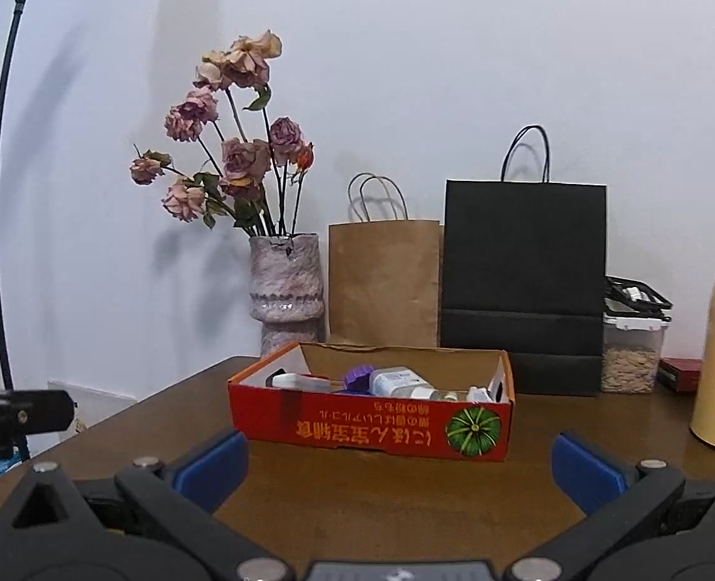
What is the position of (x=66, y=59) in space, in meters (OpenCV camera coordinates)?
(-0.866, -0.686, 1.047)

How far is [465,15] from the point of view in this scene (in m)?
0.73

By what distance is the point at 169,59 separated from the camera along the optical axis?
3.064ft

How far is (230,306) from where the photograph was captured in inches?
37.51

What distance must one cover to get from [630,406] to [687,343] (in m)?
0.23

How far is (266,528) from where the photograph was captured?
35.1 cm

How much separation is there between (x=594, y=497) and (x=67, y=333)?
1374 mm

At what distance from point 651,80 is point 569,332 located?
1.599 ft

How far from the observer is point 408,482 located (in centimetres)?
42.9

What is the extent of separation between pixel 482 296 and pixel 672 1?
695 millimetres

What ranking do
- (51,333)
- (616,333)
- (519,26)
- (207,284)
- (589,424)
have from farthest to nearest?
(51,333), (207,284), (519,26), (616,333), (589,424)

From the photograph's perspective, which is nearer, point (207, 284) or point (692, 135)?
point (692, 135)

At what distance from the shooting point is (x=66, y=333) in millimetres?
1144

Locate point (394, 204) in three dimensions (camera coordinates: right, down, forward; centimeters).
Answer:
(6.4, -15.3, 82.0)

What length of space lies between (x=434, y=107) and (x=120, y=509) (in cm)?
81.1

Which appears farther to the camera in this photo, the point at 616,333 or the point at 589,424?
the point at 616,333

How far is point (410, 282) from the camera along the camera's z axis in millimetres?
756

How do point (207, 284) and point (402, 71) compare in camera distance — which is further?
point (207, 284)

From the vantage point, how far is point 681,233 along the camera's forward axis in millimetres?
667

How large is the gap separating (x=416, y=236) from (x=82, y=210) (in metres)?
0.89

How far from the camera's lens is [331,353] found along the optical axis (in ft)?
2.38

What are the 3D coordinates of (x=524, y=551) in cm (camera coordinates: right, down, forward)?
(12.7, 20.2, 30.4)

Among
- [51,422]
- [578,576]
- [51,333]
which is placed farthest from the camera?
[51,333]
